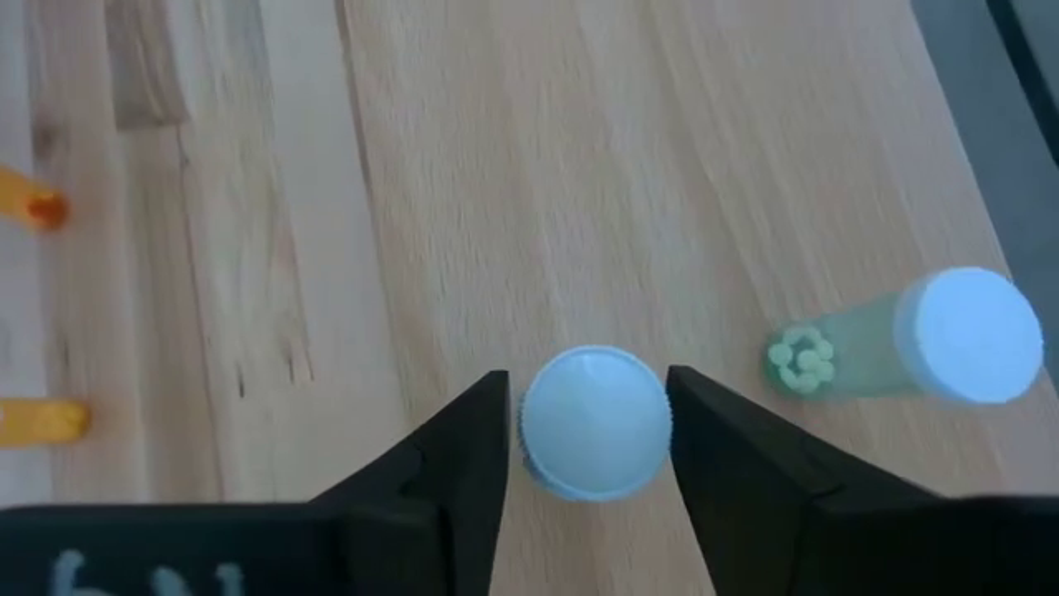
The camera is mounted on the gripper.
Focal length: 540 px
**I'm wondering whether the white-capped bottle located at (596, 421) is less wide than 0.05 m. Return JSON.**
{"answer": true}

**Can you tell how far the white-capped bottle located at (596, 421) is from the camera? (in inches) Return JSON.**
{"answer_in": 3.5}

